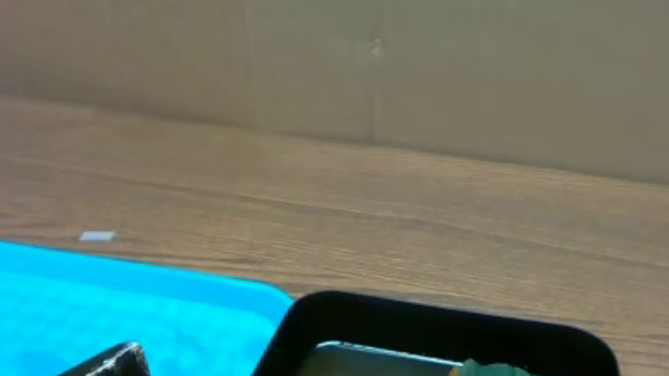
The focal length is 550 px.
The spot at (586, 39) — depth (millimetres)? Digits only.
524
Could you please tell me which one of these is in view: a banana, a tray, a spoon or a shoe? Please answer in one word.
Tray
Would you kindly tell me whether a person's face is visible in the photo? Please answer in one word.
No
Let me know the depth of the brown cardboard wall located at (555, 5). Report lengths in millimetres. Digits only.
520
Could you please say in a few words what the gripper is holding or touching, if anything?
Nothing that can be clearly seen
